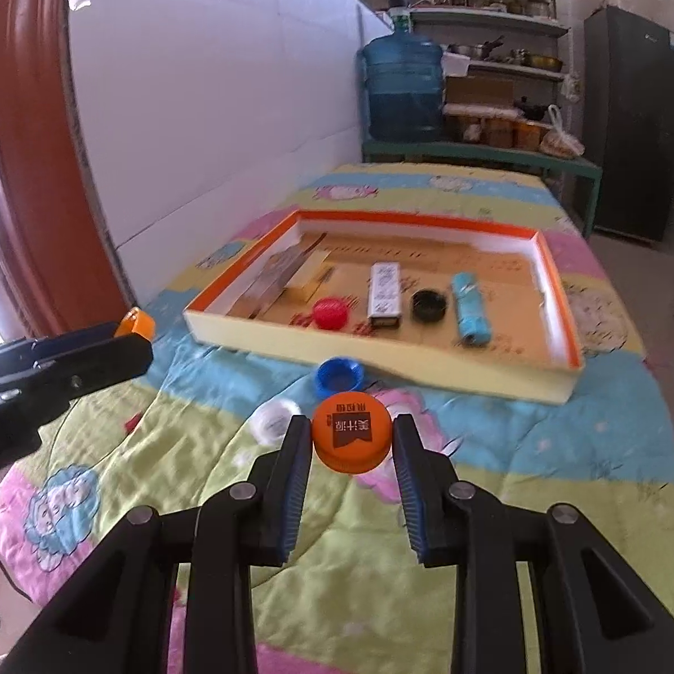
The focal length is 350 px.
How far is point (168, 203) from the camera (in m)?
0.342
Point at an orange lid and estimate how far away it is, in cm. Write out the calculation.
Position in the image: (352, 425)
Endpoints: (351, 391), (351, 474)
Span in pixels = 474 − 391 = 83 px
Real span ≈ 3.1 cm
Distance = focal length × real span / span in pixels = 350 × 3.1 / 83 = 13.1 cm
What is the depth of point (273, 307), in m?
0.308
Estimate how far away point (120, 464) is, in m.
0.184
